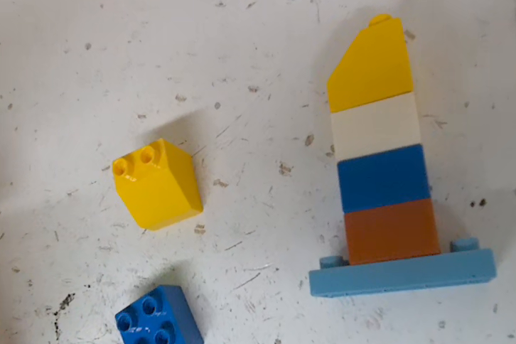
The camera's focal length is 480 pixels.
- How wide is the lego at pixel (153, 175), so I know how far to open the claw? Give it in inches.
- 1.5 in.
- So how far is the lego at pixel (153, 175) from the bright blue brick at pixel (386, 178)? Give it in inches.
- 4.2 in.
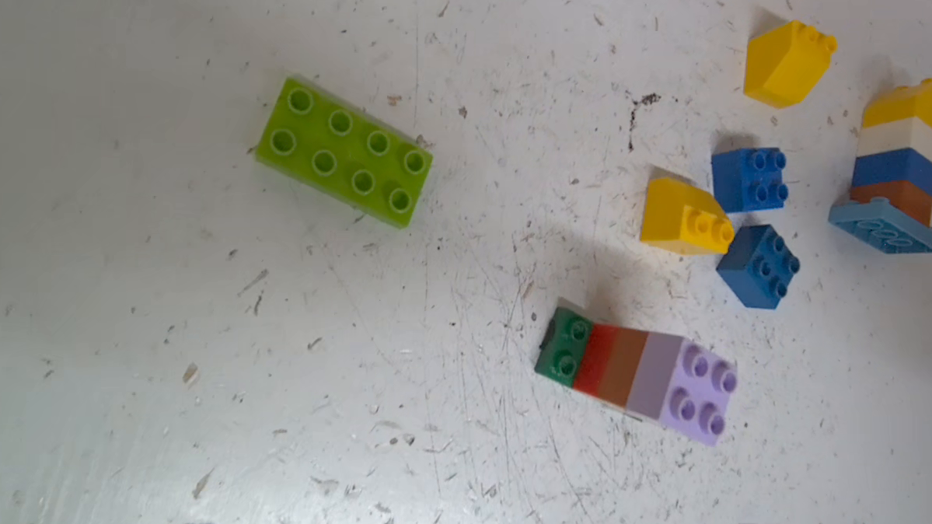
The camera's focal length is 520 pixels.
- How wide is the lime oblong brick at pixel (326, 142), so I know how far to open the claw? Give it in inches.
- 1.3 in.
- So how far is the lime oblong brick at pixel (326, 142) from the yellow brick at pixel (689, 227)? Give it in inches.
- 6.7 in.
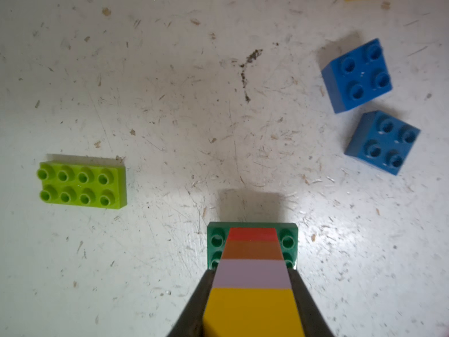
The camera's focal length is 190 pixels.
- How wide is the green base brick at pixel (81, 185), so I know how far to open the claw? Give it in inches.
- 1.2 in.
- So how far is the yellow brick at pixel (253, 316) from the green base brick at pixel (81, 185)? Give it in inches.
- 6.5 in.
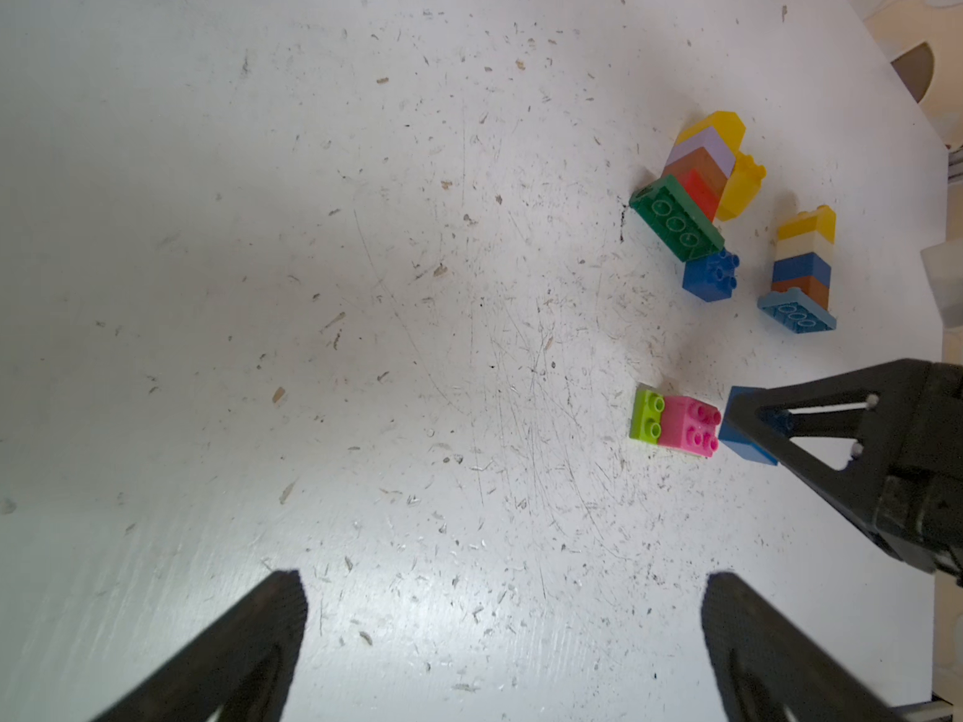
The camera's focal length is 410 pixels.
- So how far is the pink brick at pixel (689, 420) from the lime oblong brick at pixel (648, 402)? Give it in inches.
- 1.1 in.
